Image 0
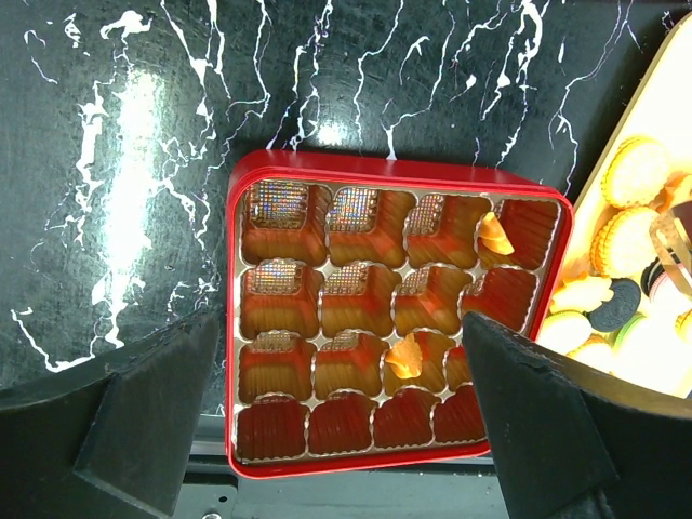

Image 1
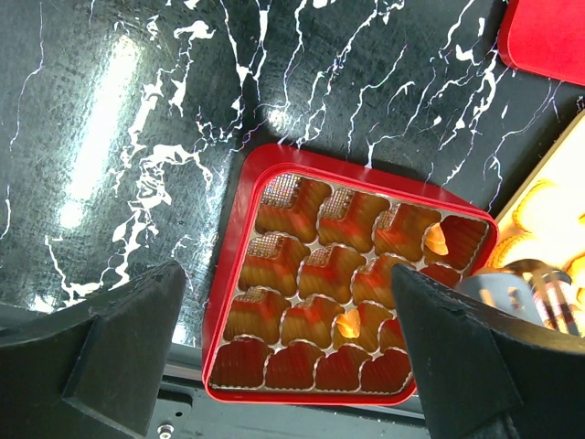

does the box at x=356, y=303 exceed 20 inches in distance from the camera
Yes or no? no
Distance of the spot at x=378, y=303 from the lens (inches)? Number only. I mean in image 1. 11.1
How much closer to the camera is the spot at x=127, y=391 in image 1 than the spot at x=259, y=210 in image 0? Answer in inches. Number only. 5.7
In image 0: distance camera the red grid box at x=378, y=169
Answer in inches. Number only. 8.6
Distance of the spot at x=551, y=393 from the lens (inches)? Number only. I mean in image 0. 3.4
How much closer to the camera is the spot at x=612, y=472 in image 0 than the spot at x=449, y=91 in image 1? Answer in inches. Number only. 7.7
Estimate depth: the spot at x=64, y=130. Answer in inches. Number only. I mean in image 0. 8.2
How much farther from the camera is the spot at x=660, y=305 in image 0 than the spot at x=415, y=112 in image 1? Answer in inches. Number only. 2.4
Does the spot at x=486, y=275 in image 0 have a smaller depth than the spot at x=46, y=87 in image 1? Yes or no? no
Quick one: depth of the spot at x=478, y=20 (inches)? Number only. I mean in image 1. 9.7
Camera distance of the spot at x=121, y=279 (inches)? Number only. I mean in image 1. 10.5
